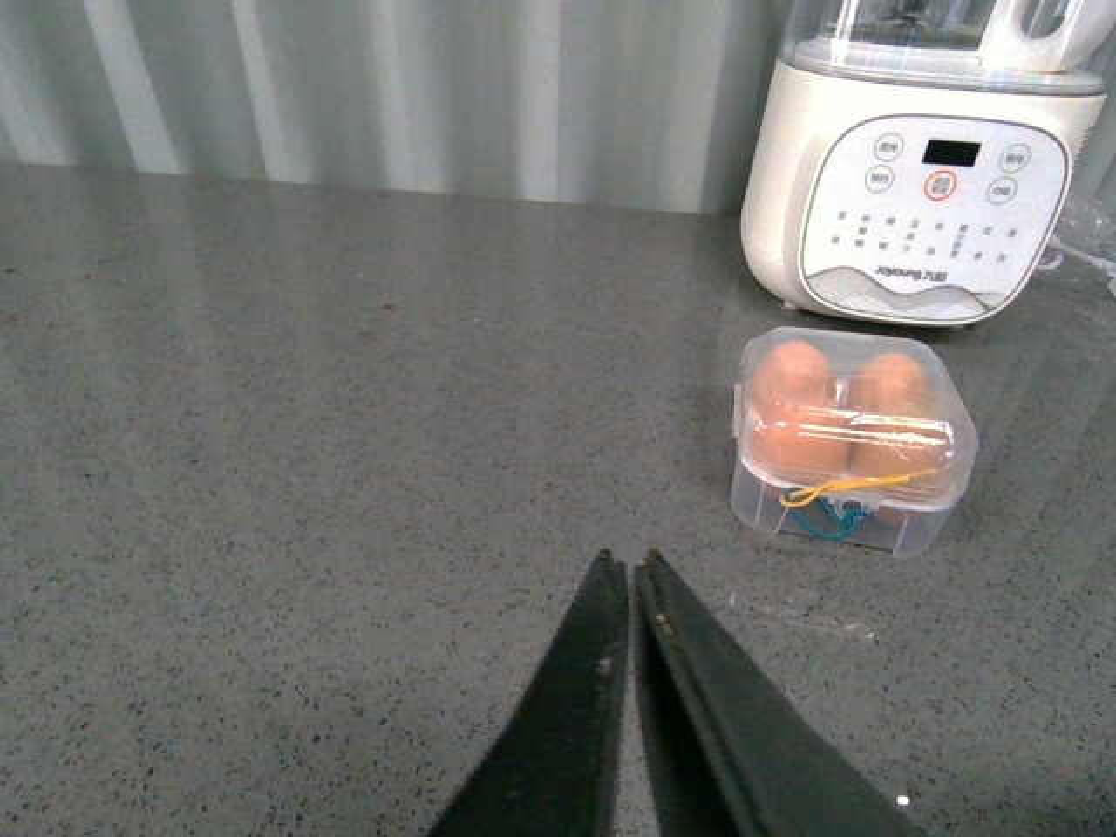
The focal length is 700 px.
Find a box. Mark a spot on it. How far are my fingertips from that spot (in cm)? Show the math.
Where the fingertips would meet: pixel (618, 576), depth ≈ 10.2 cm
Box: pixel (855, 431), depth ≈ 29.8 cm
Forward = object depth - fingertip depth = 29.8 - 10.2 = 19.6 cm
Right of the fingertips ≈ 11.9 cm
Down from the fingertips ≈ -2.0 cm
Straight-line distance = sqrt(forward^2 + right^2 + down^2) = sqrt(19.6^2 + 11.9^2 + (-2.0)^2) = 23.0 cm
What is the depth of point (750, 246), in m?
0.534
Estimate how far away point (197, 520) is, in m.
0.321
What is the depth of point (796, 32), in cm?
52.7
